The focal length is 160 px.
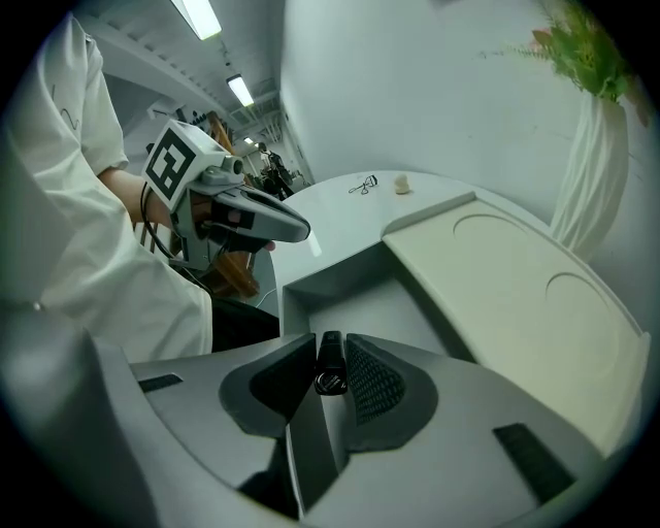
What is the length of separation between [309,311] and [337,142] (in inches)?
48.49

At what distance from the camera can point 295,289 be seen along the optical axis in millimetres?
179

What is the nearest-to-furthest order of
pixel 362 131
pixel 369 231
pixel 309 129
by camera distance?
pixel 369 231 < pixel 362 131 < pixel 309 129

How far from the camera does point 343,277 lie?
18.1cm

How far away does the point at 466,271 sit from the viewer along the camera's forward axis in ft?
0.303

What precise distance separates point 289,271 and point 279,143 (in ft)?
17.324

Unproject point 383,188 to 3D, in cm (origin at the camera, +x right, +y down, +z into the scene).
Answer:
(16.1, -22.5, 44.2)

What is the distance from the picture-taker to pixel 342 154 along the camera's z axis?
1.009 m

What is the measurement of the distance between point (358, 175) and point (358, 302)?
631 millimetres

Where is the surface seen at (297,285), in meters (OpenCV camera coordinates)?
(-0.038, 0.028, 0.176)

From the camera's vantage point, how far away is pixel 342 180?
651 millimetres

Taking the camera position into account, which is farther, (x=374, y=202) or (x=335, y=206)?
(x=335, y=206)

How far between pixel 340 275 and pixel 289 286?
6.1cm

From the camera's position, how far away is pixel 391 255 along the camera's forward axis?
15.0cm

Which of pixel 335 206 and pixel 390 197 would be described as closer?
pixel 390 197

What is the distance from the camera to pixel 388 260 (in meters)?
0.178

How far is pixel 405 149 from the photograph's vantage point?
1.521ft

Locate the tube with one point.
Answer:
(330, 350)
